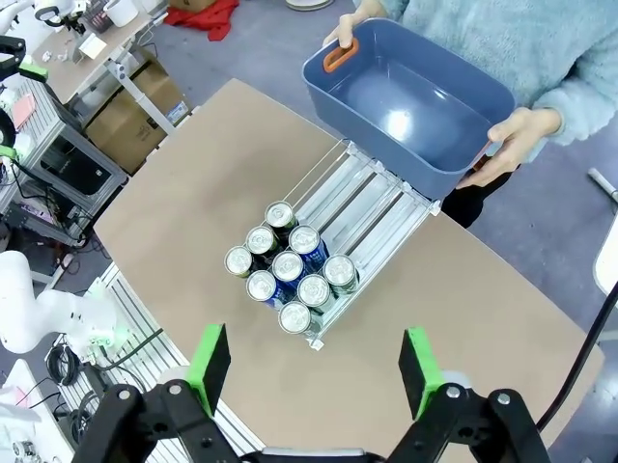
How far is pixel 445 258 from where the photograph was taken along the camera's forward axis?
0.662 metres

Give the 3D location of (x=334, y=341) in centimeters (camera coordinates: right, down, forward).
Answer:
(5.1, 19.8, 65.7)

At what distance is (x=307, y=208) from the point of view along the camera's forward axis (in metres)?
0.745

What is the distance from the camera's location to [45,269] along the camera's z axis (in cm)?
193.8

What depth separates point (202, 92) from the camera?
6.864 feet

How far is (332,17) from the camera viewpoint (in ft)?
6.898

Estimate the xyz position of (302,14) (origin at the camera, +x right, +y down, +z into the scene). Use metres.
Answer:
(-0.040, -1.638, 2.164)

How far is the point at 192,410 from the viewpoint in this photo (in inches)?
3.45

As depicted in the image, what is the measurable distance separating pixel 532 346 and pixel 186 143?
961 millimetres

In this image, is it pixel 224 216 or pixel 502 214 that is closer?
pixel 224 216

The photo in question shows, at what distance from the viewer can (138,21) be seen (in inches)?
47.63

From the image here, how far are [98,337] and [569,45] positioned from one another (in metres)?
1.234

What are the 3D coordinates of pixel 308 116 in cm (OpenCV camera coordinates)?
(0.2, -69.5, 187.0)

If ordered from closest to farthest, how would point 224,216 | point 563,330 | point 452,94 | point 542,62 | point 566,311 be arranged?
point 542,62
point 452,94
point 563,330
point 224,216
point 566,311

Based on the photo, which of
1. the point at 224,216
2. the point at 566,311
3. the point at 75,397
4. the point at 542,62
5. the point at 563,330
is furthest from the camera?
the point at 566,311

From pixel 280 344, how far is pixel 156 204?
47.8 cm

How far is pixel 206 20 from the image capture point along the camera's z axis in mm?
2257

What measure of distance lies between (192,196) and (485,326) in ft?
2.368

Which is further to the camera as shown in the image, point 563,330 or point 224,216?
point 224,216

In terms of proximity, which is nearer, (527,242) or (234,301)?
(234,301)

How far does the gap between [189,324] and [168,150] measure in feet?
1.567

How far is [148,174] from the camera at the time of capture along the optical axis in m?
0.876

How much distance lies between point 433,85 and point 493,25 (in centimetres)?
15.4
